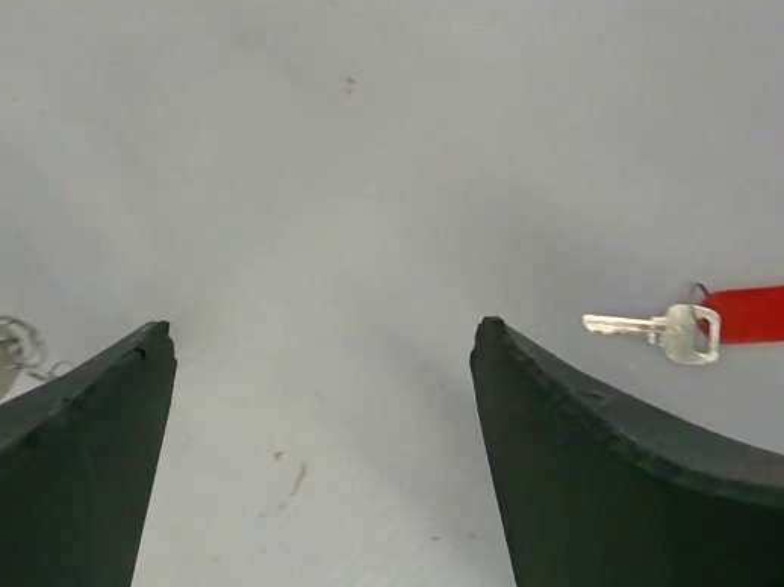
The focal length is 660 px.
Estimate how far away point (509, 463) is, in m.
0.12
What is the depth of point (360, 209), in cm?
34.9
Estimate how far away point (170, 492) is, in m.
0.35
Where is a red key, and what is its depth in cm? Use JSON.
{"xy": [769, 312], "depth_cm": 26.3}
